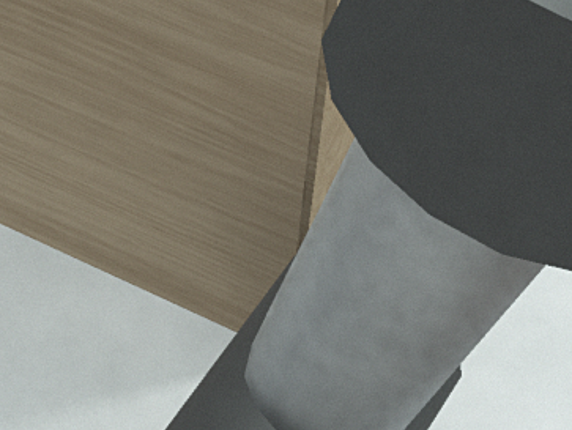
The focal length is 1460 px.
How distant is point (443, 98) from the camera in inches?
14.89

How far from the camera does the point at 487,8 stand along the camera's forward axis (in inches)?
13.50

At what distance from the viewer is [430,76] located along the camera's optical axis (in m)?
0.374

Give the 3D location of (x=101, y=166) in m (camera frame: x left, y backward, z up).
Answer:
(0.101, -0.800, 0.027)

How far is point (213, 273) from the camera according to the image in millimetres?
840

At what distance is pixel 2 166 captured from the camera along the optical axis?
854 mm

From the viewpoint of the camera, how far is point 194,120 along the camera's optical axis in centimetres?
72.1

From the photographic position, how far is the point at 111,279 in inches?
35.47

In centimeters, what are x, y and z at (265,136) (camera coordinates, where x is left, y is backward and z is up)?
(1.0, -70.4, 3.8)

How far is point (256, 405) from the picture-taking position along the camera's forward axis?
0.660 meters

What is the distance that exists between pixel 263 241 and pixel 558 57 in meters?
0.452

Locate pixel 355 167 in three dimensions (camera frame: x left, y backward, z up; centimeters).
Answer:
(-2.3, -49.0, 1.6)

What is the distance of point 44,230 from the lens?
89.6 cm
